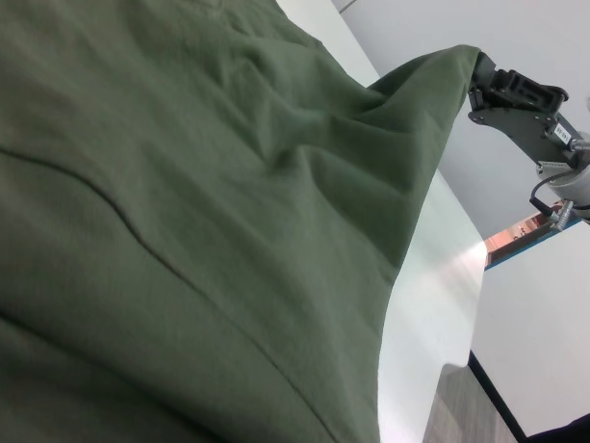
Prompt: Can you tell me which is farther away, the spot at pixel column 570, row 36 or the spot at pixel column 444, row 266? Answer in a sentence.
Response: The spot at pixel column 570, row 36 is further away.

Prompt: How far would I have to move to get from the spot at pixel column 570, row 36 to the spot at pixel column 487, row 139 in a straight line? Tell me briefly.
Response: About 16 centimeters.

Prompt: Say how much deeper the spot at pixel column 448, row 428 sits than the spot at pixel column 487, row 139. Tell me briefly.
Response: Just about 111 centimeters.

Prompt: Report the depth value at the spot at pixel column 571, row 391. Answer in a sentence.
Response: The spot at pixel column 571, row 391 sits about 223 centimeters away.

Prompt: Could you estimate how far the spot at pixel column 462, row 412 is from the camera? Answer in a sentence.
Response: It's about 213 centimeters away.

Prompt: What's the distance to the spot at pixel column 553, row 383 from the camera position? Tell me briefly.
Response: About 224 centimeters from the camera.

